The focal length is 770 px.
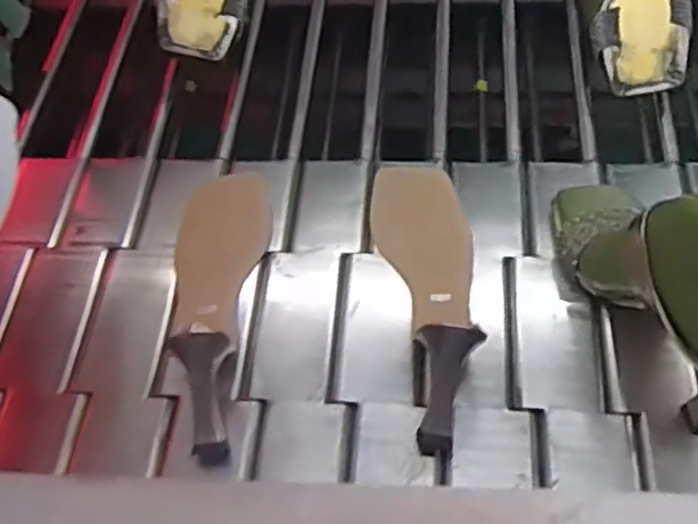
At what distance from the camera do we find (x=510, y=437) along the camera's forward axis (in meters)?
0.52

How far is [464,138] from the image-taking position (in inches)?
39.52

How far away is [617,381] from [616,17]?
12.58 inches

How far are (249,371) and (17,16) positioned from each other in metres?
0.41

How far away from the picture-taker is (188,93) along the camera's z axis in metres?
0.99

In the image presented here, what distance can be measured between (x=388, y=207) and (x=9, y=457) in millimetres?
338

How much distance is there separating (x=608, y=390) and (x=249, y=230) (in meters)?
0.30

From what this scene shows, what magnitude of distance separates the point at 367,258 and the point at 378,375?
0.10 metres

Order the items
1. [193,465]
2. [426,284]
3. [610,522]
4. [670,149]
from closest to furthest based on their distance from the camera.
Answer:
[610,522] < [193,465] < [426,284] < [670,149]

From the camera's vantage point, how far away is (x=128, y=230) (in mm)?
644

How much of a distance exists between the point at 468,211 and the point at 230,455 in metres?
0.27

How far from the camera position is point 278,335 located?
0.58 m

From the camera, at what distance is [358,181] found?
64.7 cm

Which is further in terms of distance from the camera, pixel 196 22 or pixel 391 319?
pixel 196 22

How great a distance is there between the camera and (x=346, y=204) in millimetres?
637

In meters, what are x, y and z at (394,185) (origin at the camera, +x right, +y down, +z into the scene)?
(0.038, -0.064, 0.643)

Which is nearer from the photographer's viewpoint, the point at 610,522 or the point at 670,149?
the point at 610,522

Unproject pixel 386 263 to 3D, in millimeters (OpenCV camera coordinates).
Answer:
(30, 1, 605)

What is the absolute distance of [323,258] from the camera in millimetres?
616

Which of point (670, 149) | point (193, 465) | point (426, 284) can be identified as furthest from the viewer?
point (670, 149)

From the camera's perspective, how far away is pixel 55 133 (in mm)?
877

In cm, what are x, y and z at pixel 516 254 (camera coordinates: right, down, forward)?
(13.1, -0.6, 59.9)

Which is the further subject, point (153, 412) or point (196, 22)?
point (196, 22)
